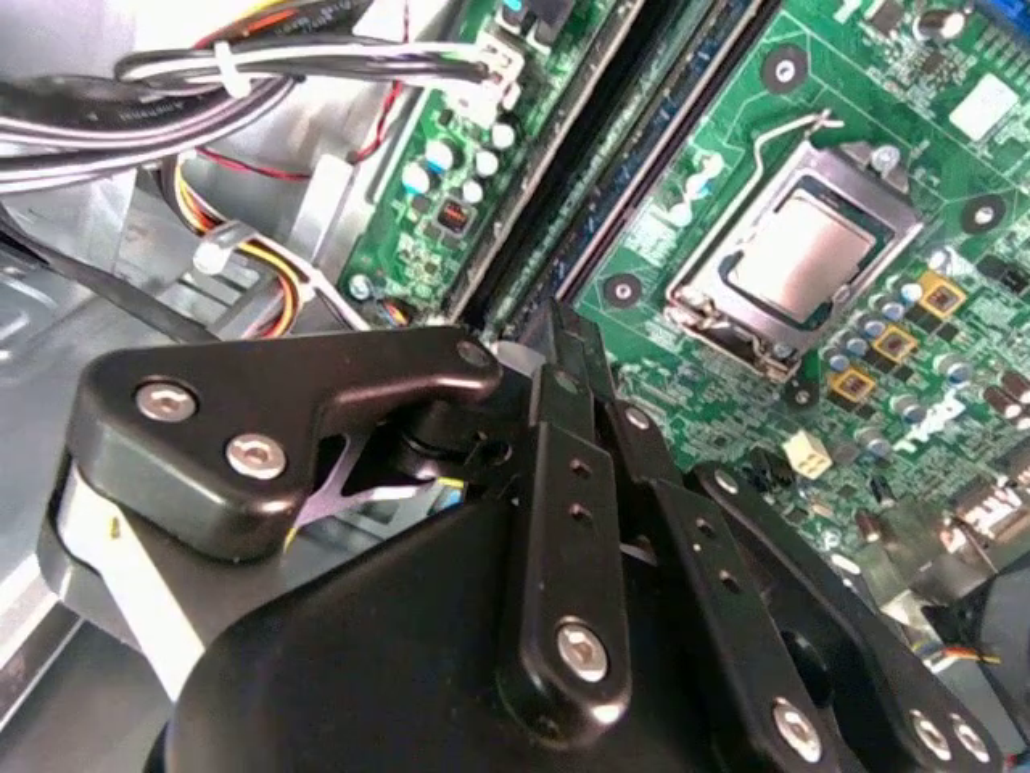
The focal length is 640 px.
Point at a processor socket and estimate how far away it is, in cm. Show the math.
Position in the image: (781, 266)
Edges: (713, 343), (866, 171)
Size in the image = sqrt((866 - 713)^2 + (343 - 171)^2) = 230 px
Actual size ≈ 6.6 cm
Distance from the camera = focal length * actual size / size in the image = 640 * 6.6 / 230 = 18.4 cm
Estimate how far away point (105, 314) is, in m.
0.149
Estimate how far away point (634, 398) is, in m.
0.226
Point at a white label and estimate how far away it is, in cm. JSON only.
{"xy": [988, 103], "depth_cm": 16.9}
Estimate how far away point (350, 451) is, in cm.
10.3
